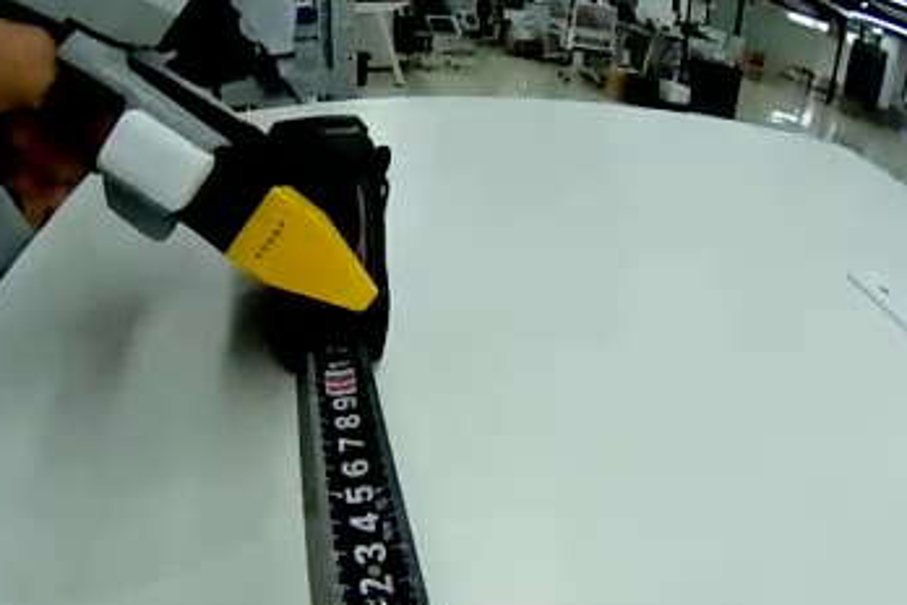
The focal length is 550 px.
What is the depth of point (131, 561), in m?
0.149
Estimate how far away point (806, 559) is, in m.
0.144
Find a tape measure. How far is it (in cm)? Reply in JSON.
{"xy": [363, 554], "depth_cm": 14.1}
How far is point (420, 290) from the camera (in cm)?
26.3
